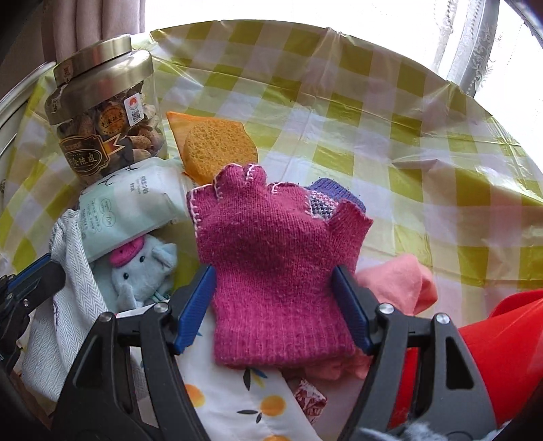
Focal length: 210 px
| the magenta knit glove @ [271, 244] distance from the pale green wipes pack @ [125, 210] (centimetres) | 12 |
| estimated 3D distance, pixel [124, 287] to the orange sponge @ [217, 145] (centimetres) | 16 |
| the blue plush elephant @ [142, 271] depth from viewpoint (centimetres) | 13 |
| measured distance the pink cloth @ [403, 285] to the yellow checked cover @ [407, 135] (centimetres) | 29 |
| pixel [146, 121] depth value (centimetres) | 18 |
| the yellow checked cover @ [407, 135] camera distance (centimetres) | 29 |
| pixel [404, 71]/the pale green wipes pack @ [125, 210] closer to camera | pale green wipes pack @ [125, 210] |
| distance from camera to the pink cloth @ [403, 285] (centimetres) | 11 |
